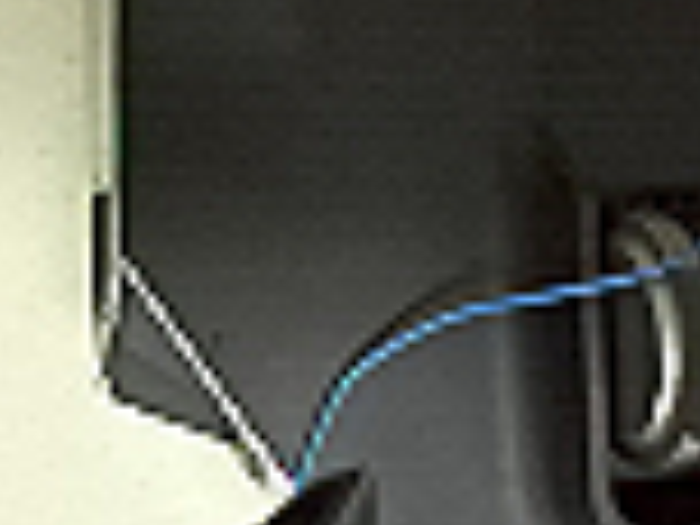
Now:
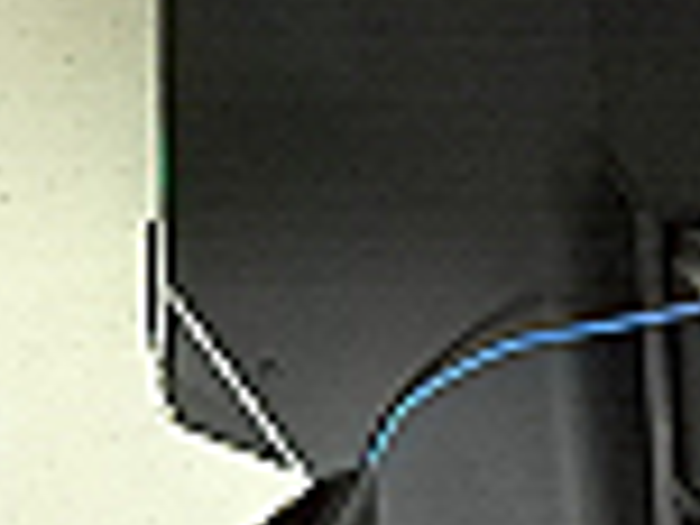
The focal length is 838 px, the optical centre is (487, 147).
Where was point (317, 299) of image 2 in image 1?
[270, 271]
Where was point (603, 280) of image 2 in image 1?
[543, 256]
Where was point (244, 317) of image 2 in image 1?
[196, 290]
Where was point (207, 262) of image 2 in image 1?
[160, 234]
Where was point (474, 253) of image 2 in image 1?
[422, 229]
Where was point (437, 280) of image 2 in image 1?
[387, 255]
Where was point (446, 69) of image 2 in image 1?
[398, 52]
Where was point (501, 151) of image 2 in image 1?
[450, 133]
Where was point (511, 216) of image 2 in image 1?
[458, 194]
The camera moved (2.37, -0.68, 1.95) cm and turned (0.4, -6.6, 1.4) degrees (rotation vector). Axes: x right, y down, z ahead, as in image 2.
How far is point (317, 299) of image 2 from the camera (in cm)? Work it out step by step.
Match in image 1: (270, 271)
Lens distortion: small
With the camera's turn undone = (270, 271) rotated by (-0.4, 6.6, -1.4) degrees = (373, 278)
Shift in x = 373 − 317 = 56 px
Pixels from centre = 373 − 487 = -114 px
Depth = (focal length × move right − pixels from centre × move ahead) ÷ shift = (838 × 2.37 − (-114) × 1.95) ÷ 56 = (1986.06 − (-222.3)) ÷ 56 = 2208.36 ÷ 56 = 39.4 cm
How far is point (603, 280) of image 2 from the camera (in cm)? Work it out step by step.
Match in image 1: (543, 256)
Lens distortion: small
With the camera's turn undone = (543, 256) rotated by (-0.4, 6.6, -1.4) degrees = (644, 261)
Shift in x = 644 − 603 = 41 px
Pixels from centre = 644 − 487 = 157 px
Depth = (focal length × move right − pixels from centre × move ahead) ÷ shift = (838 × 2.37 − 157 × 1.95) ÷ 41 = (1986.06 − 306.15) ÷ 41 = 1679.91 ÷ 41 = 41.0 cm
